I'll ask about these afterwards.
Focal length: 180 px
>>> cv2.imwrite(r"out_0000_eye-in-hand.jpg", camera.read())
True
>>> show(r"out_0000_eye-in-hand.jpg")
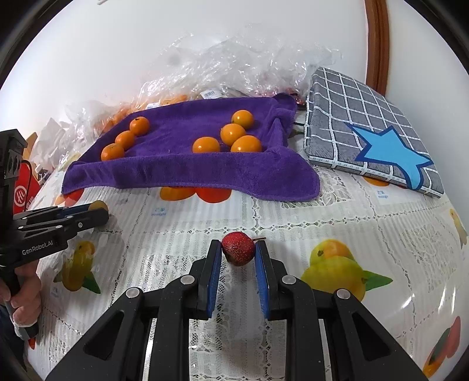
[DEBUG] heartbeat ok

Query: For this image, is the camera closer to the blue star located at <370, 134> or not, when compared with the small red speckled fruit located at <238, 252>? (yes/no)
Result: No.
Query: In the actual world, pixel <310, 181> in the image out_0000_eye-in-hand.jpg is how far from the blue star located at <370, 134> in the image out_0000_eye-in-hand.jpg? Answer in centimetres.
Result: 17.2 centimetres.
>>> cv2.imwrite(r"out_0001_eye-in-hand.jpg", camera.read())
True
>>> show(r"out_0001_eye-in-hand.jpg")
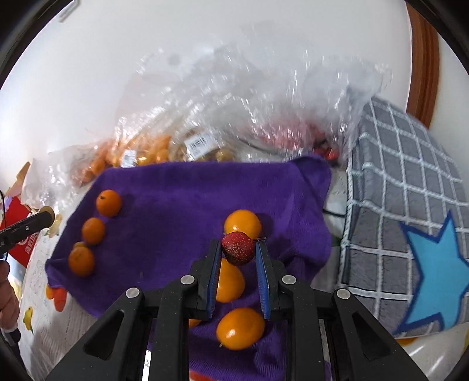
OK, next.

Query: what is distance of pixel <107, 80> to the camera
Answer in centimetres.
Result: 26.8 centimetres.
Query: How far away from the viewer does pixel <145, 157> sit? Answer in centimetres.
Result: 27.5 centimetres.
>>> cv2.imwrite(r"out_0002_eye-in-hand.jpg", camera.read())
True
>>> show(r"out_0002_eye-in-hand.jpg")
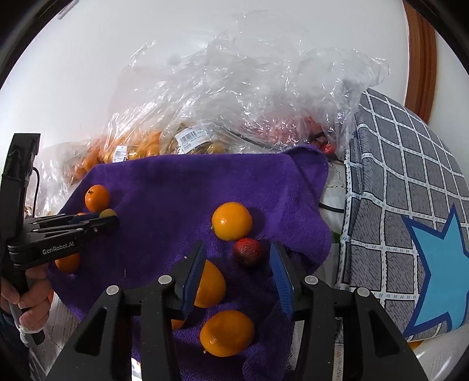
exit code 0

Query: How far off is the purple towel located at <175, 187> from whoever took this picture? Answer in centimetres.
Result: 21.7 centimetres.
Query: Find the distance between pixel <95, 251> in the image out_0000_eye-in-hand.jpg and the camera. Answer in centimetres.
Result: 14.1 centimetres.
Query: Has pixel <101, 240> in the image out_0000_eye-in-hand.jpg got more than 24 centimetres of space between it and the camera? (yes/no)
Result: No.
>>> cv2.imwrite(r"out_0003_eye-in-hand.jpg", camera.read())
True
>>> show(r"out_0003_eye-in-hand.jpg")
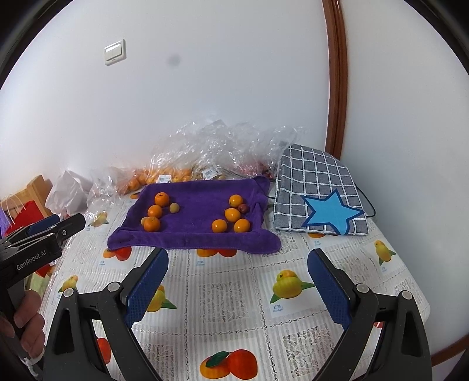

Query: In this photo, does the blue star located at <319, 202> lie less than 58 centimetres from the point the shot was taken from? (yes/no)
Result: Yes.
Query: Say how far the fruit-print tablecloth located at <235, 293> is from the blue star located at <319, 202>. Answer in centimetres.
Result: 30.1 centimetres.
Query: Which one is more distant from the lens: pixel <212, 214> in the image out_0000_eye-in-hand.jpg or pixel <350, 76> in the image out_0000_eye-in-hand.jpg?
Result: Pixel <350, 76> in the image out_0000_eye-in-hand.jpg.
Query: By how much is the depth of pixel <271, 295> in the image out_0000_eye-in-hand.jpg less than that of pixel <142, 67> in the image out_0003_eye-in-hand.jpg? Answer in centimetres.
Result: 36.3 centimetres.
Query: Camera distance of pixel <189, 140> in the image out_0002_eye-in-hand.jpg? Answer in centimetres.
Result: 24.0 centimetres.
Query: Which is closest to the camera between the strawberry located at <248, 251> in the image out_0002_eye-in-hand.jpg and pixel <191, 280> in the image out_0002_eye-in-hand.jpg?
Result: Pixel <191, 280> in the image out_0002_eye-in-hand.jpg.
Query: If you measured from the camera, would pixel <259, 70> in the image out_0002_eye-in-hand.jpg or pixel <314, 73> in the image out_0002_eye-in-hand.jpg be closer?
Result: Pixel <314, 73> in the image out_0002_eye-in-hand.jpg.
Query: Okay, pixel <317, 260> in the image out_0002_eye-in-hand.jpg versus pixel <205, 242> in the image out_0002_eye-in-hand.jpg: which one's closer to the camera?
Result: Pixel <317, 260> in the image out_0002_eye-in-hand.jpg.
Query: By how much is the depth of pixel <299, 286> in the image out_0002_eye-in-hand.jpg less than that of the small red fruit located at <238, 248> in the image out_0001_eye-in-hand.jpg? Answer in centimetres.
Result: 4.3 centimetres.
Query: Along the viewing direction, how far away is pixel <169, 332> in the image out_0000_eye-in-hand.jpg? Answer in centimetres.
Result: 4.4 centimetres.
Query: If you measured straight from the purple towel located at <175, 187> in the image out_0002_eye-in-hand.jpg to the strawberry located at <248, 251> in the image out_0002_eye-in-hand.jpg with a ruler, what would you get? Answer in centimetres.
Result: 13.2 centimetres.
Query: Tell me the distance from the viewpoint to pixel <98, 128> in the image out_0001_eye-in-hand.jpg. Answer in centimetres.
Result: 35.8 centimetres.
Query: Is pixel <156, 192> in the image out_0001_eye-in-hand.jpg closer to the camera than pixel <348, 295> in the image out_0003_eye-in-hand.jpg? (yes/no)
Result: No.
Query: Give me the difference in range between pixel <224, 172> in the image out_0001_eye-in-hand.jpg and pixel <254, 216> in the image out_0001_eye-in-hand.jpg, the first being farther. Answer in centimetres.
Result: 5.2 centimetres.
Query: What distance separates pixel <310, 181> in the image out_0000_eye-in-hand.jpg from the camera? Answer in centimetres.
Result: 16.2 centimetres.
